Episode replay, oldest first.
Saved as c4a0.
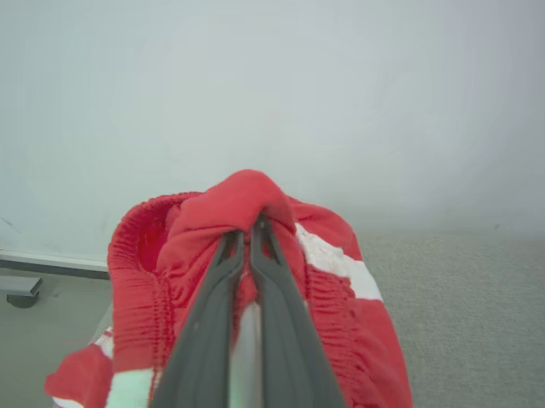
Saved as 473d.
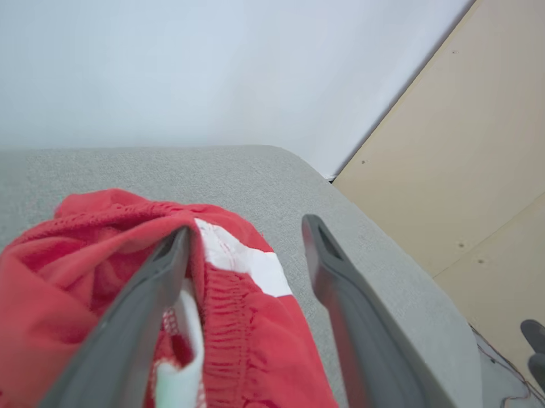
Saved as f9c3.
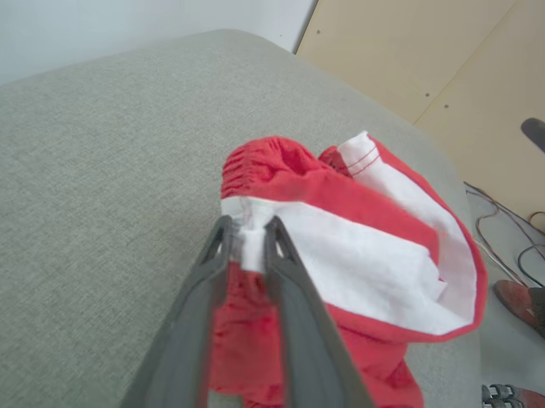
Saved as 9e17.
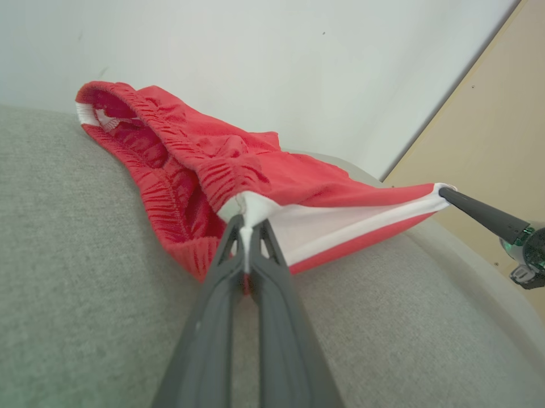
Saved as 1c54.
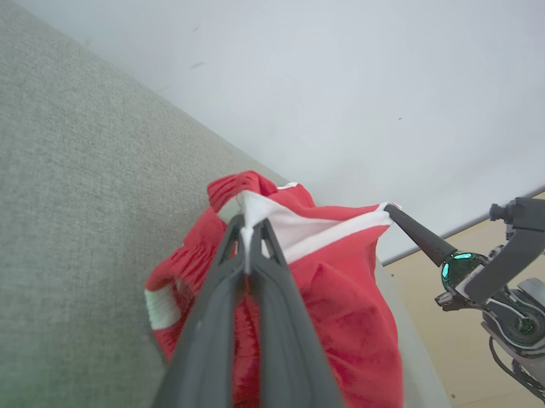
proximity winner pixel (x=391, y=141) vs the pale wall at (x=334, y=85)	pale wall at (x=334, y=85)
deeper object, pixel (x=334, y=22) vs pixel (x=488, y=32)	pixel (x=488, y=32)
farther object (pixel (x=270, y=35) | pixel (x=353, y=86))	pixel (x=353, y=86)
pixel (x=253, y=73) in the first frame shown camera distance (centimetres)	33
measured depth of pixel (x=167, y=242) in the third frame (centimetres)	16
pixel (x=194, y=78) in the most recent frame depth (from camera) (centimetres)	39
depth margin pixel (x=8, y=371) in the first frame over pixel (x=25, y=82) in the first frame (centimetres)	13
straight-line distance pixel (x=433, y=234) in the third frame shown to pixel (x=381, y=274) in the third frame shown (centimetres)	5
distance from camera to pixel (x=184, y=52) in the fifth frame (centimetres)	36
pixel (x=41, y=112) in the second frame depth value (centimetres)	32
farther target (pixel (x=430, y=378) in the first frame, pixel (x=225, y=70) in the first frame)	pixel (x=225, y=70) in the first frame
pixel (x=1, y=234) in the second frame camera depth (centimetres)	16
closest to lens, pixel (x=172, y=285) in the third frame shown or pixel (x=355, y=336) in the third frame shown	pixel (x=355, y=336) in the third frame shown
